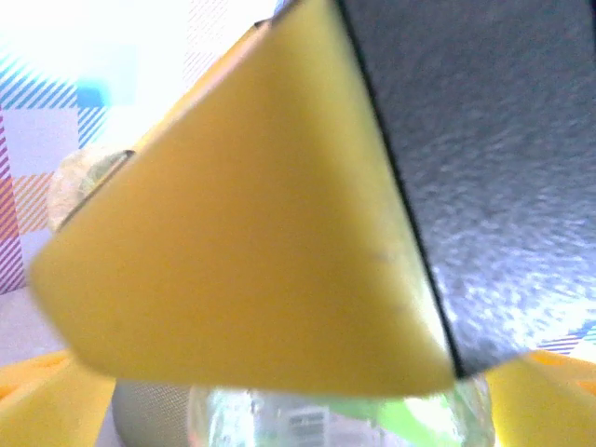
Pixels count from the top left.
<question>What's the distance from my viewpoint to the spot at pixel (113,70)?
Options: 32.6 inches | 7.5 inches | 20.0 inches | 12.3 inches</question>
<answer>20.0 inches</answer>
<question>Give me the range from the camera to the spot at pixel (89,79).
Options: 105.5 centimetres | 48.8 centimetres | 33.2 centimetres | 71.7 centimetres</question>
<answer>48.8 centimetres</answer>
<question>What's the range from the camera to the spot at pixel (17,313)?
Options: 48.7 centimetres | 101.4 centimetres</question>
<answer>48.7 centimetres</answer>
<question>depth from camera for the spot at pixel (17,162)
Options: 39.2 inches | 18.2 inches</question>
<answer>18.2 inches</answer>
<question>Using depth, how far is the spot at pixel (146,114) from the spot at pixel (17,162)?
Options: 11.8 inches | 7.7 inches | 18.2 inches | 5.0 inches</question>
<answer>7.7 inches</answer>
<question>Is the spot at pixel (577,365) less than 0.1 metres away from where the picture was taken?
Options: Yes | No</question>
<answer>Yes</answer>
